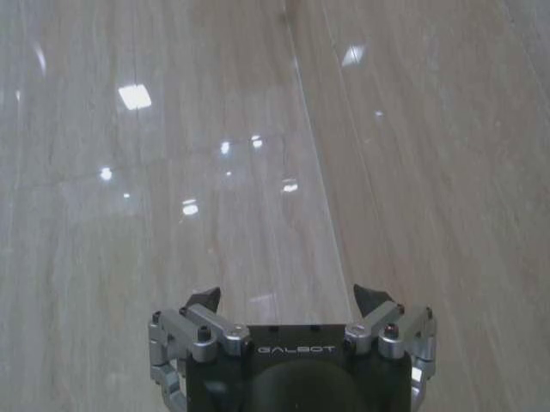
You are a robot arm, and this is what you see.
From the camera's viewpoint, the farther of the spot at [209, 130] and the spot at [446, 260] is the spot at [209, 130].
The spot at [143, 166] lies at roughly 680 millimetres from the camera.
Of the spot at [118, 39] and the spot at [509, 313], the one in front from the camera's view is the spot at [509, 313].
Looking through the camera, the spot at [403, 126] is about 398 millimetres away.
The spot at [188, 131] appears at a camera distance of 717 millimetres.
